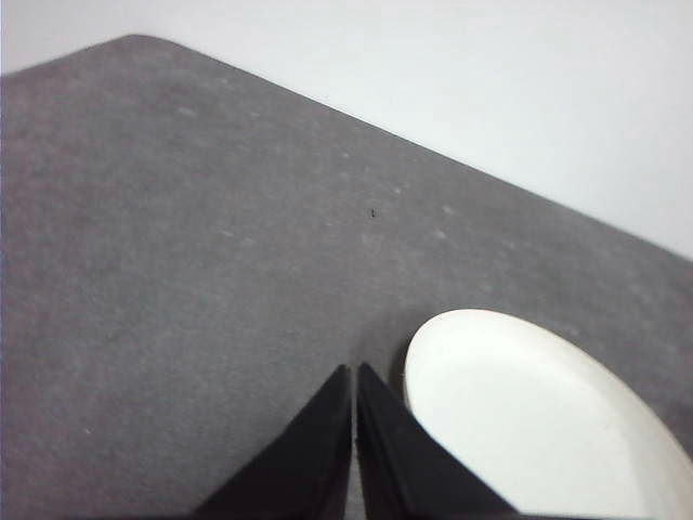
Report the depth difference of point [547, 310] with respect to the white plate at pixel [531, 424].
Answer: 5.6 inches
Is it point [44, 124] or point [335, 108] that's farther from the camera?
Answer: point [335, 108]
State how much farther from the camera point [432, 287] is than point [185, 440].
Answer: 7.5 inches
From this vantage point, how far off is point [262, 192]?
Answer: 16.7 inches
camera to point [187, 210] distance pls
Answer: 14.2 inches
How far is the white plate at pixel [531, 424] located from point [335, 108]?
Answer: 19.9 inches
